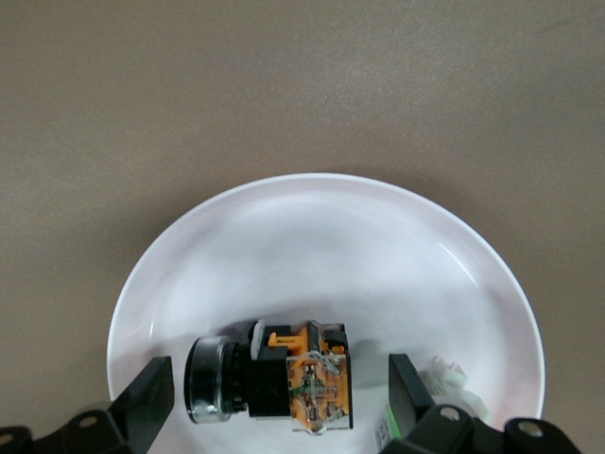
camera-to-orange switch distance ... 14.3 cm
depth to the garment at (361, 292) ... not visible
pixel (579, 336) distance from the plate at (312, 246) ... 12.7 cm
